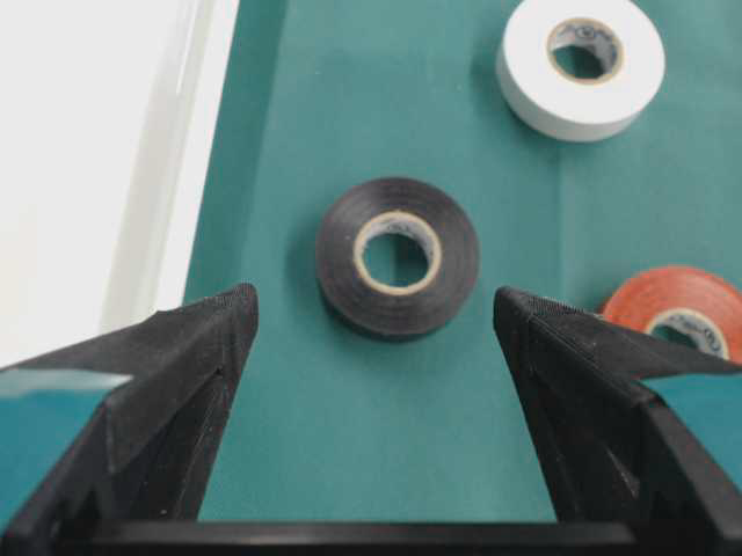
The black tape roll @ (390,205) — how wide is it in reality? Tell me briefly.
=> Looks like 2.7 inches.
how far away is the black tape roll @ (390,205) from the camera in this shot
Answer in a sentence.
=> I'd estimate 12.5 inches.
